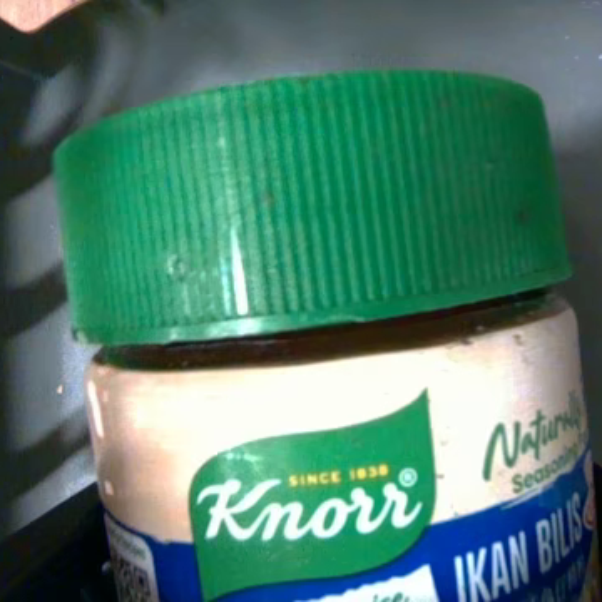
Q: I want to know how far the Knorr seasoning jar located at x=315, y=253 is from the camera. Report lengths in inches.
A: 2.2
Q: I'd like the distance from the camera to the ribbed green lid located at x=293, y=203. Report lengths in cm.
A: 5.6
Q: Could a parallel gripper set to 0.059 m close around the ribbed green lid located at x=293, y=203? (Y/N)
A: Y.
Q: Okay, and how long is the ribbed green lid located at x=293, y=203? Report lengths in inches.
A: 2.5
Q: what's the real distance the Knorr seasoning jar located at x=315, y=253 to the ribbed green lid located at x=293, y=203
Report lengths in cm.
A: 0.6
